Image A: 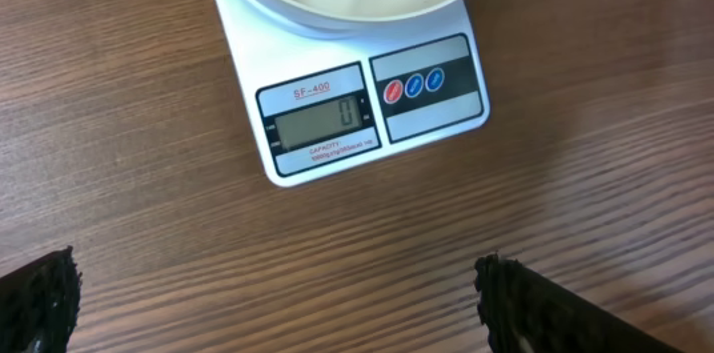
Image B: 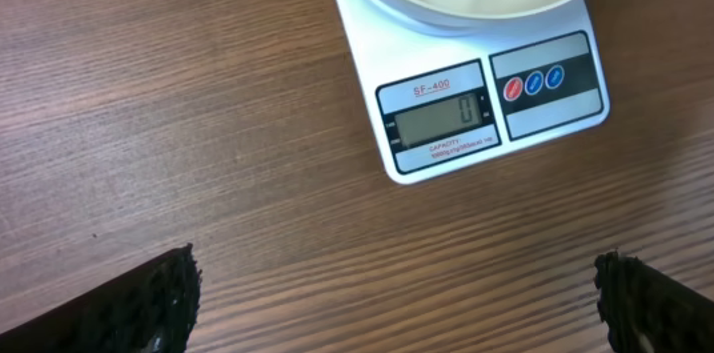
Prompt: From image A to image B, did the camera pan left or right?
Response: Left

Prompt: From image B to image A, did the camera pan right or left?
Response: Right

